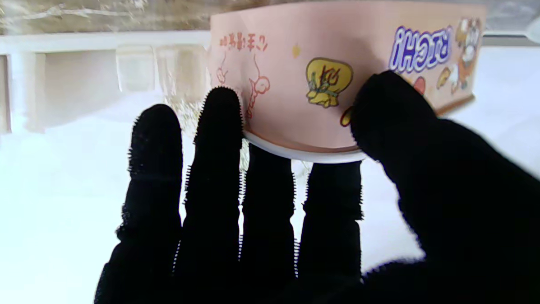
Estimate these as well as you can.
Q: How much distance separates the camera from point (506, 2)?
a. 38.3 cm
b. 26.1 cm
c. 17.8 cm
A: b
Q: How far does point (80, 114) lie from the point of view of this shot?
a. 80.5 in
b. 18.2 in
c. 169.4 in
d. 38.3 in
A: b
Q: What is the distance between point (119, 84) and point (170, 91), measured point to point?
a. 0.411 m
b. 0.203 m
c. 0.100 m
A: c
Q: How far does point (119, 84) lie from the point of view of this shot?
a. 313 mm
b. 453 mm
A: b
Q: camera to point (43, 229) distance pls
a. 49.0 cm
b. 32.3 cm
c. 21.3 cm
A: a
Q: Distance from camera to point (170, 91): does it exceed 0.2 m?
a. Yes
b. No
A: a
